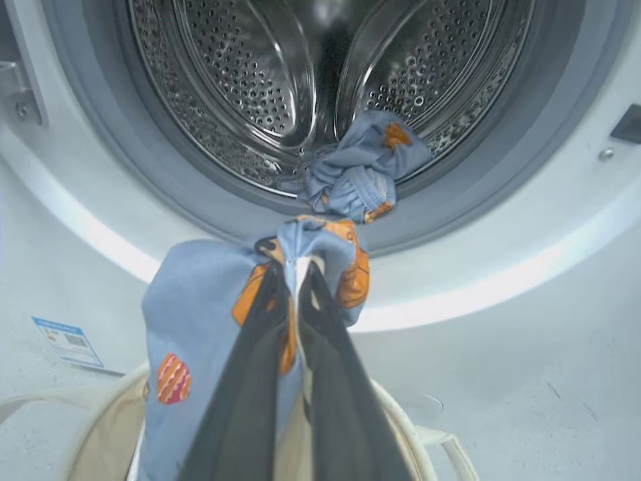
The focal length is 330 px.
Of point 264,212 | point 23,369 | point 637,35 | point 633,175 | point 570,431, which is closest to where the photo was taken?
point 637,35

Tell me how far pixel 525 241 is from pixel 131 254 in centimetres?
34.1

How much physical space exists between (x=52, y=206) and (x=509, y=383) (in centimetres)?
49.4

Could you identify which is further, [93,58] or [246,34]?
[246,34]

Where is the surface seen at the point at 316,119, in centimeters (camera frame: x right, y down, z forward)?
(-0.8, -21.5, 57.2)

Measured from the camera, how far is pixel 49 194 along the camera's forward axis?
0.809 ft

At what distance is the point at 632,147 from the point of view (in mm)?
209

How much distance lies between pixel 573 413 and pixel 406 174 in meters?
0.592

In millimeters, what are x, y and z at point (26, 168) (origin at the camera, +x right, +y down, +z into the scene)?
(-227, -56, 230)

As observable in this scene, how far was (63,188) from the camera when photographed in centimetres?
25.2

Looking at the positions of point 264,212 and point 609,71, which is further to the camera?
point 264,212

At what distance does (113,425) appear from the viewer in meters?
0.288

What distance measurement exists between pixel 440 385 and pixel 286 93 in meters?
0.499

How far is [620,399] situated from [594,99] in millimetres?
719

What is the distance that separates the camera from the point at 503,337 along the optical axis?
0.320 m

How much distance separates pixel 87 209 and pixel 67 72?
117 mm

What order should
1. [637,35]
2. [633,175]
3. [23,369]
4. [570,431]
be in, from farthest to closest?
1. [570,431]
2. [23,369]
3. [633,175]
4. [637,35]

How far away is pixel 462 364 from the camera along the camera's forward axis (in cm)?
35.7

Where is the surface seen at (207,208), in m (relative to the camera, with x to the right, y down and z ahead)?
(-0.096, -0.027, 0.271)

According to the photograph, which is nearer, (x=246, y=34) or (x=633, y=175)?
(x=633, y=175)

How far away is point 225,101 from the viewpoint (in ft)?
1.848

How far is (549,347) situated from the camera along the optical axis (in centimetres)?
32.6

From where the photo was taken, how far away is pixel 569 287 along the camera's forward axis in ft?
0.886
